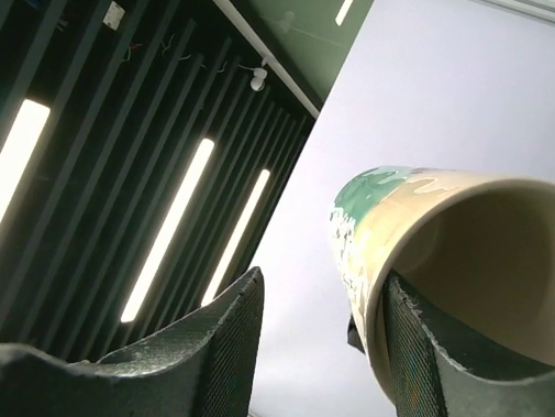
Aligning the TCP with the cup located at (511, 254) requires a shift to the right.
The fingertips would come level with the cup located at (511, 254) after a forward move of 30 mm.
